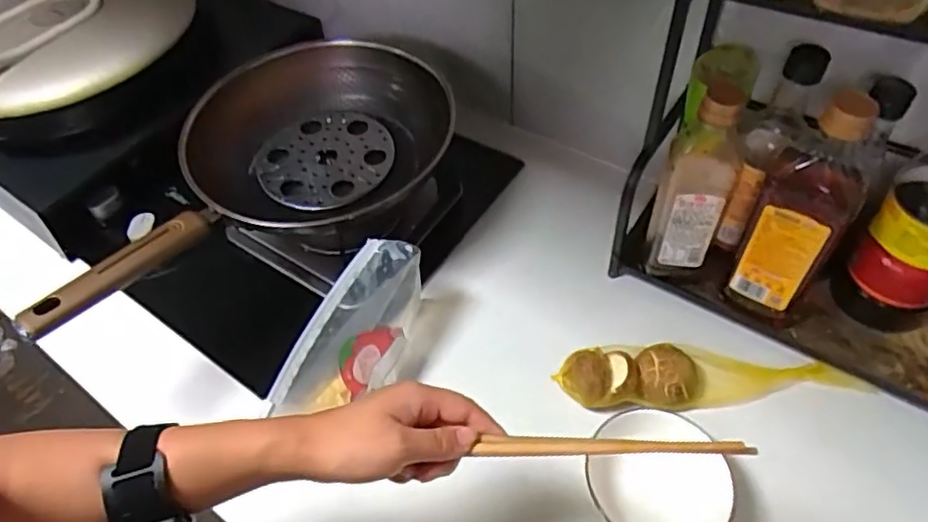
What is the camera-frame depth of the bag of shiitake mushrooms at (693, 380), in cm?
60.7
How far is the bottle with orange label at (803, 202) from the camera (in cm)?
57.4
